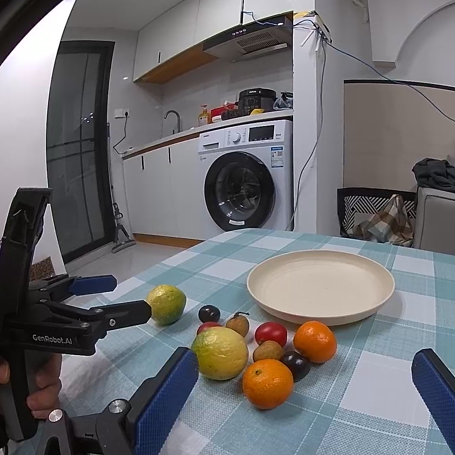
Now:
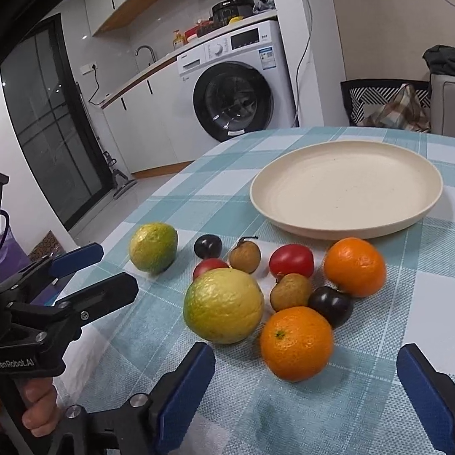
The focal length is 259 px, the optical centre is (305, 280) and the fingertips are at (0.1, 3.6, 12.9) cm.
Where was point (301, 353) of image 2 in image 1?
[270, 385]
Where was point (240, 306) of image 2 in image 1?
[233, 353]
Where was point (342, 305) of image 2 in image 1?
[302, 364]
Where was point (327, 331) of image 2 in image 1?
[290, 377]
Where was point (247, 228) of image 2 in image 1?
[241, 308]
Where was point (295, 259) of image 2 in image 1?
[274, 332]
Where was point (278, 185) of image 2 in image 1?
[269, 278]
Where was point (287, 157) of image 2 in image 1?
[280, 258]
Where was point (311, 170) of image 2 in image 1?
[297, 271]
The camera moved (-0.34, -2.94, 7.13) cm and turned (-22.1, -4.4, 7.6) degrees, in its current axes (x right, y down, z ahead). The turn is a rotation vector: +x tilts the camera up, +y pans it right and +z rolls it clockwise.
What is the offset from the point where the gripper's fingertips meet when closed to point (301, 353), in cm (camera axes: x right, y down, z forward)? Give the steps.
In image 1: (270, 385)
Lens distortion: too large to triangulate
Depth by eye: about 12.0 cm
Right of the camera = (x - centre x) * depth / focal length = (301 - 305) * 12.0 / 259 = -0.2 cm
Down from the camera = (y - centre y) * depth / focal length = (353 - 280) * 12.0 / 259 = 3.4 cm
Offset = (right, down, depth) - fingertips = (-0.2, 3.4, 12.0) - (0.1, 3.6, 12.9) = (-0.3, -0.2, -0.9) cm
Between the fingers? yes
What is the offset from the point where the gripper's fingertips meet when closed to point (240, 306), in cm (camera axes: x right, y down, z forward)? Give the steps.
In image 1: (233, 353)
Lens distortion: too large to triangulate
Depth by eye: about 14.0 cm
Right of the camera = (x - centre x) * depth / focal length = (240 - 305) * 14.0 / 259 = -3.5 cm
Down from the camera = (y - centre y) * depth / focal length = (306 - 280) * 14.0 / 259 = 1.4 cm
Offset = (right, down, depth) - fingertips = (-3.5, 1.4, 14.0) - (0.1, 3.6, 12.9) = (-3.6, -2.2, 1.1) cm
Between the fingers? no
